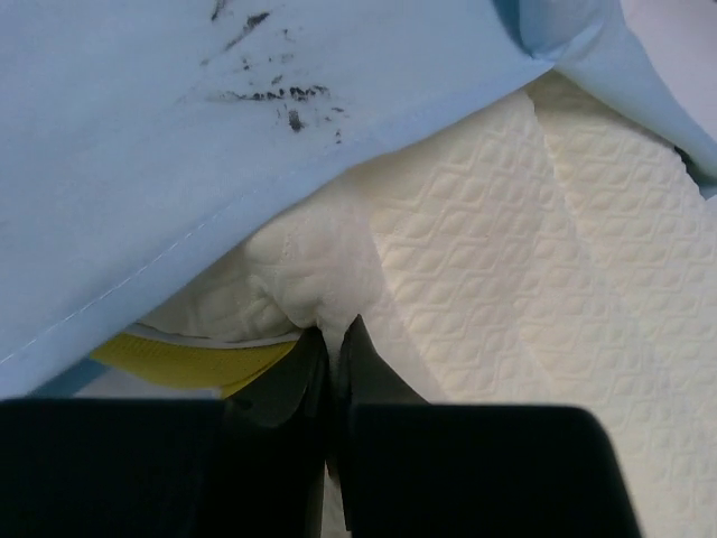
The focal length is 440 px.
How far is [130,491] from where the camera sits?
1.17 inches

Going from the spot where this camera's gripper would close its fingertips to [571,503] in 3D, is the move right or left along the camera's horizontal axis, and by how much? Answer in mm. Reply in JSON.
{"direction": "right", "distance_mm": 21}

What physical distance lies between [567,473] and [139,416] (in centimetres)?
3.2

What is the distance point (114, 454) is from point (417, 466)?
2.2 cm

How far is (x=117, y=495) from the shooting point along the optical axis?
1.17 inches

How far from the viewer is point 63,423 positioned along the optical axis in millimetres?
33

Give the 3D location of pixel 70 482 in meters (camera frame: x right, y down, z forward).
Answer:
(-0.020, 0.014, 0.030)

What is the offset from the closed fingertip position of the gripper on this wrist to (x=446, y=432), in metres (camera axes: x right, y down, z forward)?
(0.013, -0.005, -0.117)

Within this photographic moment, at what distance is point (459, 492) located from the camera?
0.030 meters

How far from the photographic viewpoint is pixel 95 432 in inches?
1.28

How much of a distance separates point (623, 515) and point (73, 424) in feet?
0.133

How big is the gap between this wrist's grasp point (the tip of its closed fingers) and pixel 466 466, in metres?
0.119

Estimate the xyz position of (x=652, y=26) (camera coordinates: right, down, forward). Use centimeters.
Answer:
(22.8, -19.4, 33.7)

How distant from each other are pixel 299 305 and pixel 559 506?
9.9 cm

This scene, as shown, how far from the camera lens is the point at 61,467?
3.1cm

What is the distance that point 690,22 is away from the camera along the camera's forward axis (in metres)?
0.337

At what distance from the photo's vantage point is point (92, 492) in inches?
1.17

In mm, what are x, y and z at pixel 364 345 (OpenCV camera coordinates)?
(1, 18, 113)

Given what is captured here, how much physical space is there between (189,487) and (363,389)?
5.6cm

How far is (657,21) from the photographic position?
0.337 meters
